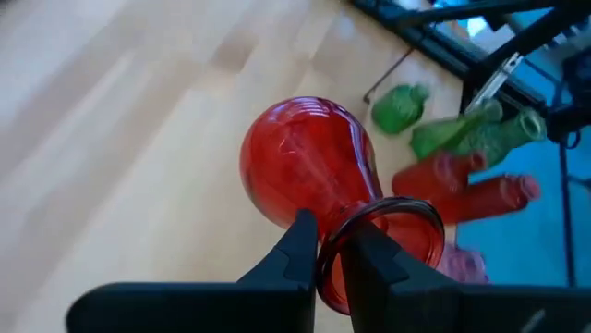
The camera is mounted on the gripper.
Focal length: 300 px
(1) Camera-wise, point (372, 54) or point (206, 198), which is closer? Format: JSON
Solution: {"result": "point (206, 198)"}
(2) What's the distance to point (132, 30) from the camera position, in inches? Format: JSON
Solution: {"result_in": 16.9}
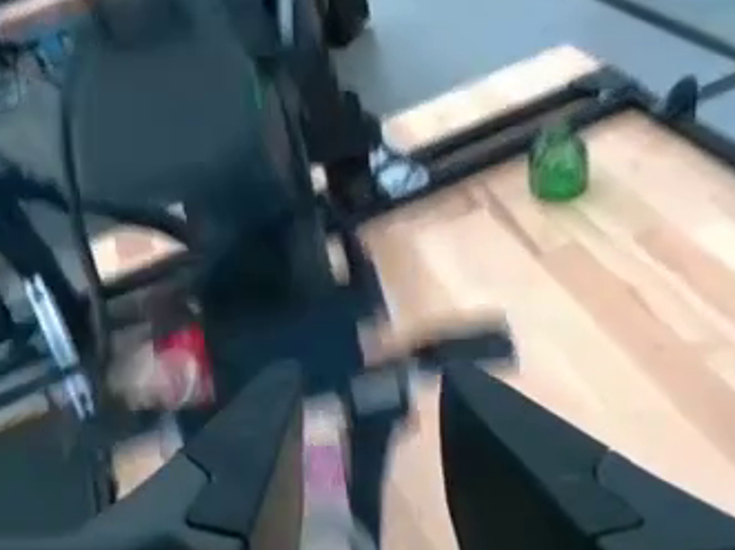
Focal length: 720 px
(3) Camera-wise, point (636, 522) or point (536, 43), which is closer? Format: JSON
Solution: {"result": "point (636, 522)"}
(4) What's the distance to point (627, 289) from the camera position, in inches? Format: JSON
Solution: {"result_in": 28.1}
